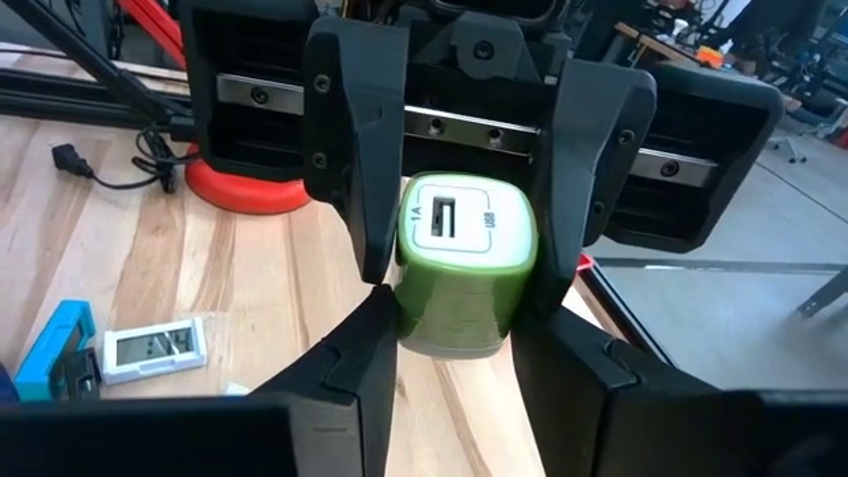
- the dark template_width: no dark template in this image
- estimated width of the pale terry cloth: no pale terry cloth in this image
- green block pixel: (464, 266)
